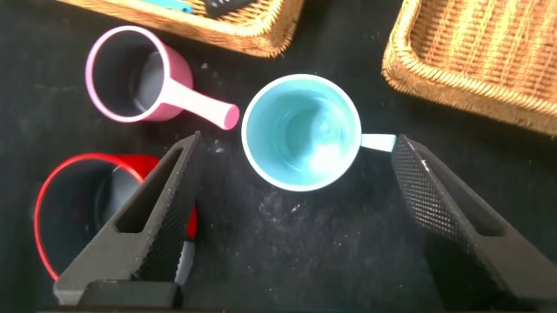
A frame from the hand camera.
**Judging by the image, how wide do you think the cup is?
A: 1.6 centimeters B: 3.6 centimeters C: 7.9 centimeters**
C

